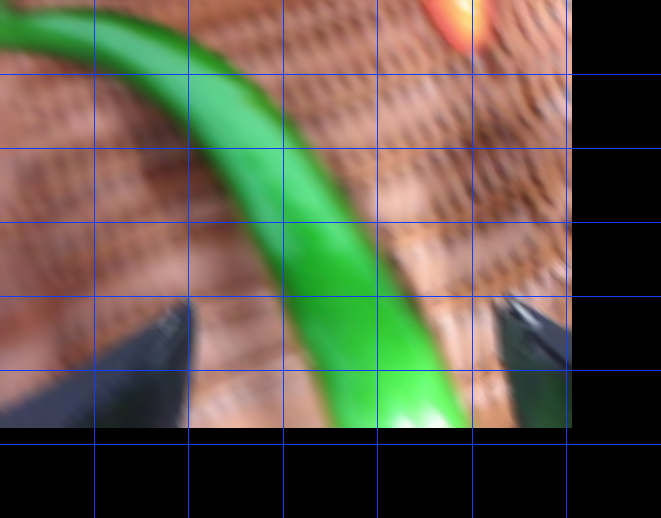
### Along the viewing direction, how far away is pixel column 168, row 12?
7.4 inches.

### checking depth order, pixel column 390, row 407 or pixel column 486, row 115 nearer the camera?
Pixel column 390, row 407.

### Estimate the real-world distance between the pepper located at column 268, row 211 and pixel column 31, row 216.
2.6 inches.

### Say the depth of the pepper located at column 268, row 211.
6.2 inches.

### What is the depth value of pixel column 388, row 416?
5.8 inches.

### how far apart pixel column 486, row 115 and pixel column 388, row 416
3.5 inches.

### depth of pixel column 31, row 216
7.0 inches.

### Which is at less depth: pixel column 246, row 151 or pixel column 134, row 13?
Pixel column 246, row 151.

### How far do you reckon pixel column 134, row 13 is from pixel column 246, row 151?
2.4 inches.

